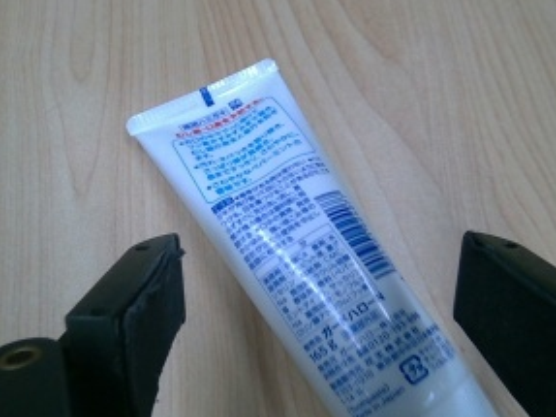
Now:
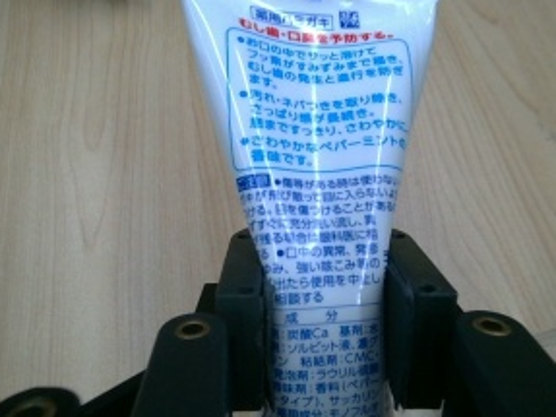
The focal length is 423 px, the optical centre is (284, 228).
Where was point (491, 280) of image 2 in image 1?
[544, 238]
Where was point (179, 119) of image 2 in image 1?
[183, 46]
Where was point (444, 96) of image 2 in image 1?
[491, 25]
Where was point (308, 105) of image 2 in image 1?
moved
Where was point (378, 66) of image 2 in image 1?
moved
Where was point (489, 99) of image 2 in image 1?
[542, 31]
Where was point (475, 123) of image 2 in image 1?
[527, 58]
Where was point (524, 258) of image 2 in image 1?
out of view
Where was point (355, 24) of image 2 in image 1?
moved
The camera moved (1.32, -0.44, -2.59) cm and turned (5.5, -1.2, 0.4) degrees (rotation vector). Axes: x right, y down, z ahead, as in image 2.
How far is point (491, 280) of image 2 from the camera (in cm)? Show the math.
Same point in image 1: (544, 238)
Lens distortion: small
With the camera's turn undone = (544, 238) rotated by (-5.5, 1.2, -0.4) degrees = (558, 277)
Parallax in x = 558 - 491 = 67 px
Pixels from centre = 558 - 284 = 274 px
Depth = (focal length * move right - pixels from centre * move ahead) / parallax = (423 * 1.32 - 274 * (-2.59)) / 67 = (558.36 - (-709.66)) / 67 = 1268.02 / 67 = 18.9 cm
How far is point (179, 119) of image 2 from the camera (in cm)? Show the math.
Same point in image 1: (183, 46)
Lens distortion: small
With the camera's turn undone = (183, 46) rotated by (-5.5, 1.2, -0.4) degrees = (195, 94)
Parallax in y = 94 - 119 = -25 px
Pixels from centre = 94 - 228 = -134 px
Depth = (focal length * move down - pixels from centre * move ahead) / parallax = (423 * (-0.44) - (-134) * (-2.59)) / (-25) = (-186.12 - 347.06) / (-25) = -533.18 / (-25) = 21.3 cm
